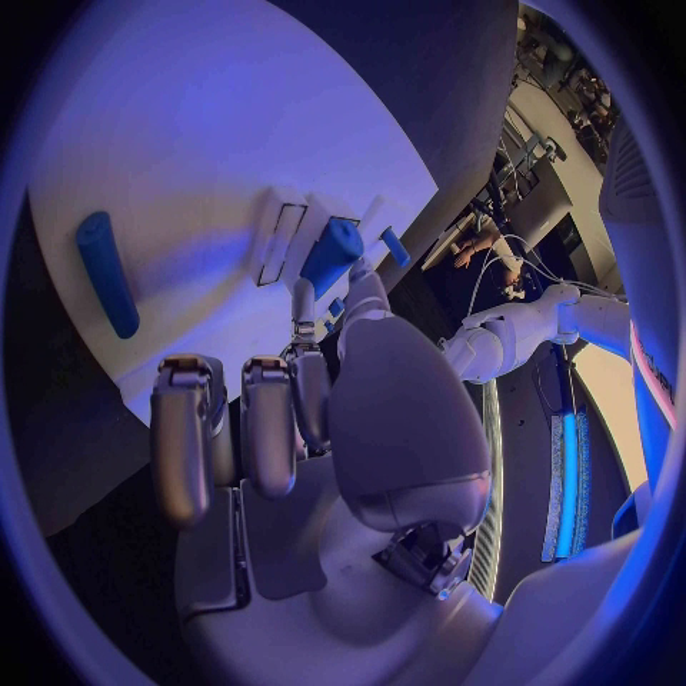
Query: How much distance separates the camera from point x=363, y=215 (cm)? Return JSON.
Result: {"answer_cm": 17.3}
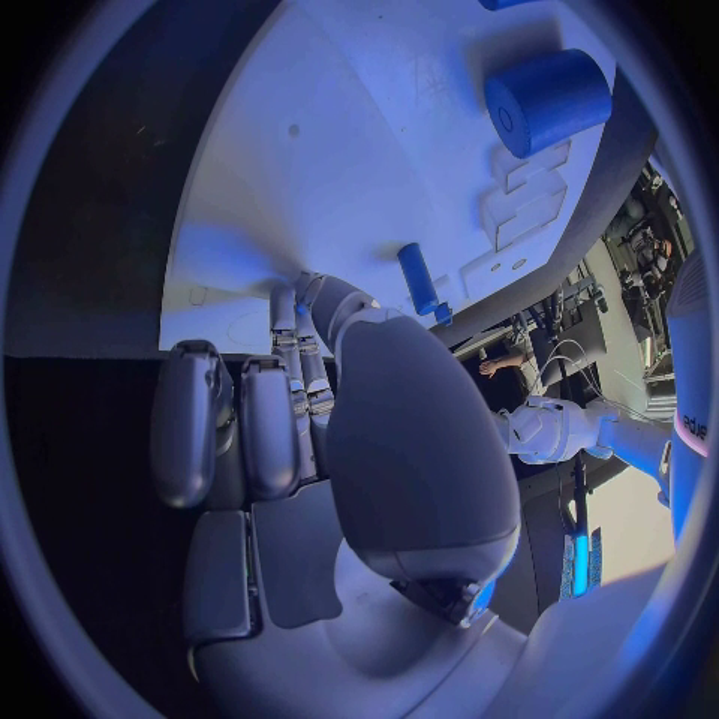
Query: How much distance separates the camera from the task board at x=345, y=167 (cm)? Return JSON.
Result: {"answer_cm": 8.2}
